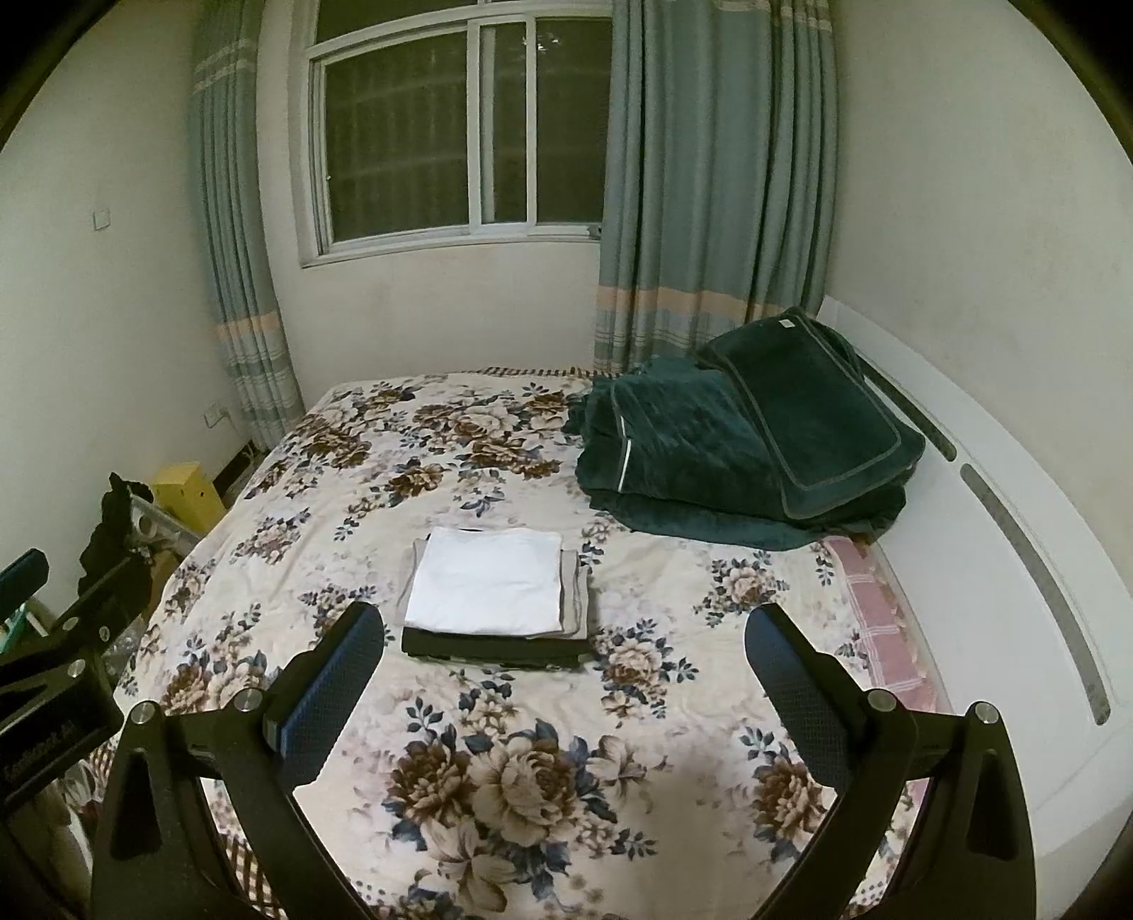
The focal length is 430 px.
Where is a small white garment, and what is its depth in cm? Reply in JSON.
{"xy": [478, 582], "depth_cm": 87.0}
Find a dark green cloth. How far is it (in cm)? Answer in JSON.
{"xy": [765, 442], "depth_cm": 123.2}
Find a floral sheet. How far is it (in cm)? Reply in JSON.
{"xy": [643, 784], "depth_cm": 69.8}
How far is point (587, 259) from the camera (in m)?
1.968
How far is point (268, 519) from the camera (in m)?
1.225
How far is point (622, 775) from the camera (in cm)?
71.5
